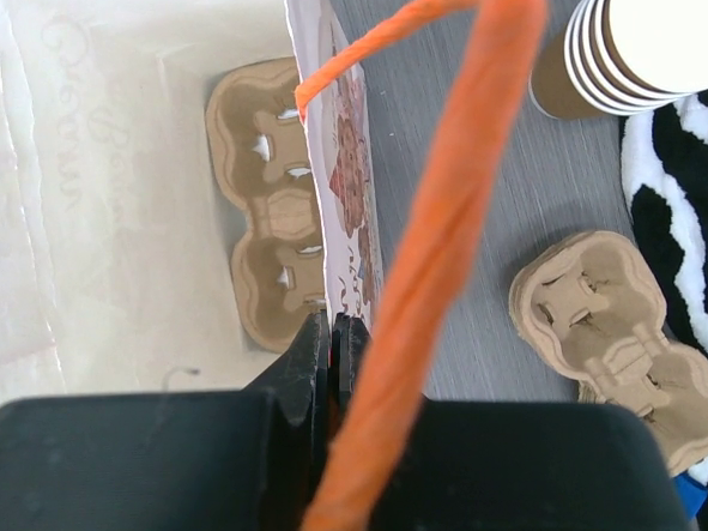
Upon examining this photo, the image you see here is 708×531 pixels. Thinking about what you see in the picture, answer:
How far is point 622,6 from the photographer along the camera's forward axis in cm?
25.7

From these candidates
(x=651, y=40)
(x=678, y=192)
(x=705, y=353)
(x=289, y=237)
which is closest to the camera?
(x=651, y=40)

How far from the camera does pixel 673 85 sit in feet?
0.854

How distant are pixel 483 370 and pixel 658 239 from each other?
18.6 centimetres

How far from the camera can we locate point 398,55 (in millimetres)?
388

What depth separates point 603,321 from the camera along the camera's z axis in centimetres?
39.4

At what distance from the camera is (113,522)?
29 millimetres

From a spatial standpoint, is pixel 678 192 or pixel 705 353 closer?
pixel 678 192

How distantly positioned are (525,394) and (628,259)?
0.504 feet

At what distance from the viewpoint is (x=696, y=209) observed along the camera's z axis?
378 mm

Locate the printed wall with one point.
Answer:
(348,162)

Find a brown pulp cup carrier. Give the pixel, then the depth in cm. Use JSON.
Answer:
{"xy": [267, 211], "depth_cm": 34.8}

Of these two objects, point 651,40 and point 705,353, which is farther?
point 705,353

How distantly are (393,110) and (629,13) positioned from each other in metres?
0.181

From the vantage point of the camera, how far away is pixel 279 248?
1.158 ft

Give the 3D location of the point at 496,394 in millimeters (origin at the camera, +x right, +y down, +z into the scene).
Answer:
(131, 119, 433)

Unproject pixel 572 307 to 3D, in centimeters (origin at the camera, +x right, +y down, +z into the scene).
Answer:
(18.8, 3.6, 40.5)

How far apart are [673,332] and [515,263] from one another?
0.163 meters

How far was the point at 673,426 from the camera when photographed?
1.311 ft
